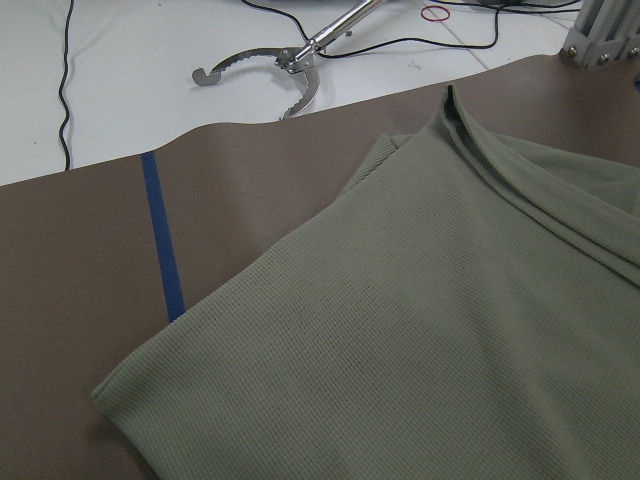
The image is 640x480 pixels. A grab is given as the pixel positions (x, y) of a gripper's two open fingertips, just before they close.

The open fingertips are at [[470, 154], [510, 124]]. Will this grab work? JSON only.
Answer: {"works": false, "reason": "slips"}

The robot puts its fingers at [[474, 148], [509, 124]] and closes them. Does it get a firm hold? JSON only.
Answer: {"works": false, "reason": "slips"}

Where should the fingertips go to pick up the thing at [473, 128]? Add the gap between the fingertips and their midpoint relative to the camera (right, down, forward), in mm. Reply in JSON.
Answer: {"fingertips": [[443, 138], [477, 113]], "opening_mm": 42, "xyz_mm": [107, -89, 355]}

